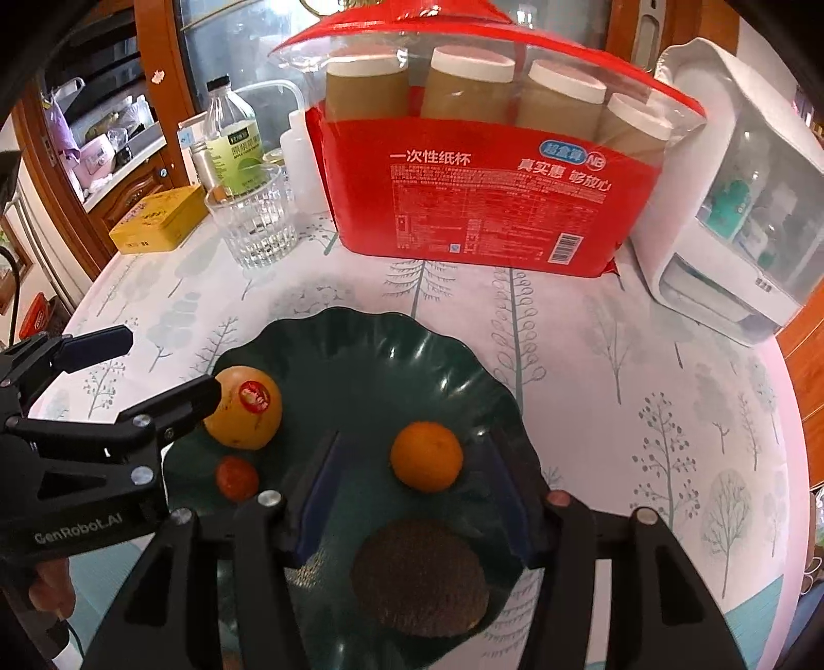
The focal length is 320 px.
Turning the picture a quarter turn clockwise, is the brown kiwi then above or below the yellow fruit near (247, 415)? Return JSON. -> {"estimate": "below"}
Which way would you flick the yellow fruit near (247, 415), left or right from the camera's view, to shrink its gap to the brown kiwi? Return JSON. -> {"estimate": "right"}
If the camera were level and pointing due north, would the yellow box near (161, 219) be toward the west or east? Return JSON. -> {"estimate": "west"}
